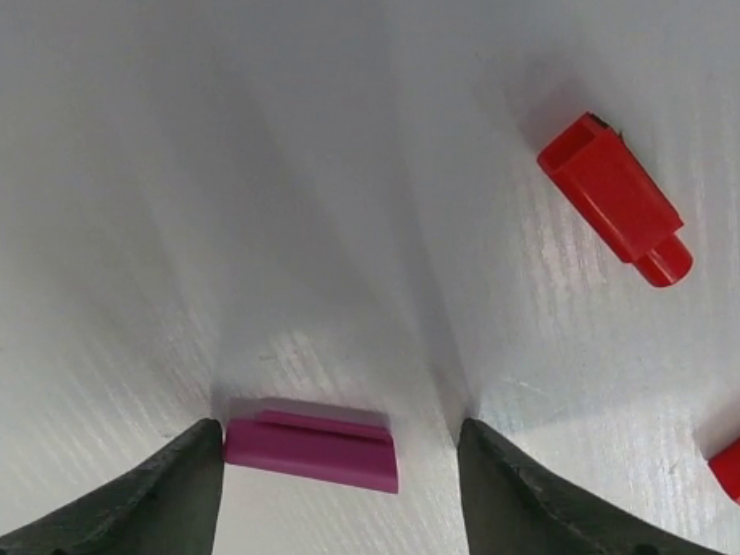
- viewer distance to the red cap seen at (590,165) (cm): 10.4
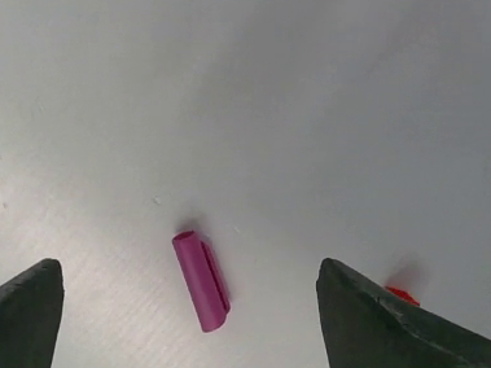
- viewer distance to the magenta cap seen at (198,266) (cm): 20.5
